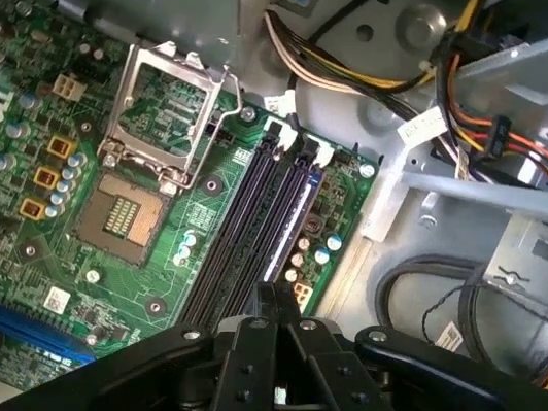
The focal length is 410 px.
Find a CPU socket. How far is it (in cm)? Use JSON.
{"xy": [127, 215], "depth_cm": 22.3}
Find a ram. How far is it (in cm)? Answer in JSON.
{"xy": [294, 215], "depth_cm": 20.4}
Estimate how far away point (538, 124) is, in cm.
19.5
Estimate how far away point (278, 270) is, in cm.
21.1
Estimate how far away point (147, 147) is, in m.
0.21
